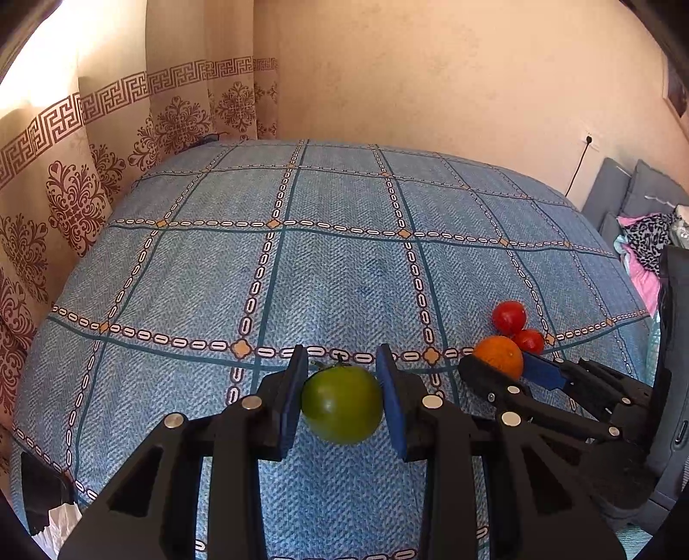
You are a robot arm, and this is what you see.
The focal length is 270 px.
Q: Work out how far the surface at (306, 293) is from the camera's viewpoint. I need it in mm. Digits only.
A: 195
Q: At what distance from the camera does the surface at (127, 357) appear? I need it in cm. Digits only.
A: 13.7
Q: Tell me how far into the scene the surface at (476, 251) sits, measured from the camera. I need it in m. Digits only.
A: 0.251
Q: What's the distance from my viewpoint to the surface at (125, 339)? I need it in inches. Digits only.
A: 5.7
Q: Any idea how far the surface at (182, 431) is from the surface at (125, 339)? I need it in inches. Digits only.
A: 5.5
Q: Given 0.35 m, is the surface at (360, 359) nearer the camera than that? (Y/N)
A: Y
